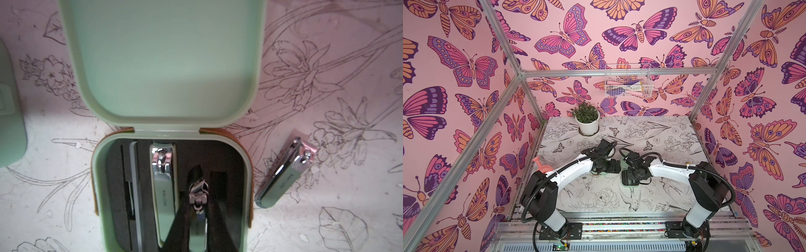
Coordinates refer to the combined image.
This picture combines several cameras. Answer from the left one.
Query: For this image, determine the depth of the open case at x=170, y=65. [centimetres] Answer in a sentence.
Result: The distance between the lens and the open case at x=170, y=65 is 9.8 centimetres.
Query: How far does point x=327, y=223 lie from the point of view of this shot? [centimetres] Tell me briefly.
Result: Along the camera's viewing axis, point x=327, y=223 is 11.0 centimetres out.
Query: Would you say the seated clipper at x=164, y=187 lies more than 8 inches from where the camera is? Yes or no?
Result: no
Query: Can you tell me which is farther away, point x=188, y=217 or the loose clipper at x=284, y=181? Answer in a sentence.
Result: In terms of distance to the camera, between point x=188, y=217 and the loose clipper at x=284, y=181 the larger belongs to the loose clipper at x=284, y=181.
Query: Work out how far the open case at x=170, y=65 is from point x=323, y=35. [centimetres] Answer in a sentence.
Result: Taking depth into account, the open case at x=170, y=65 and point x=323, y=35 are 10.1 centimetres apart.
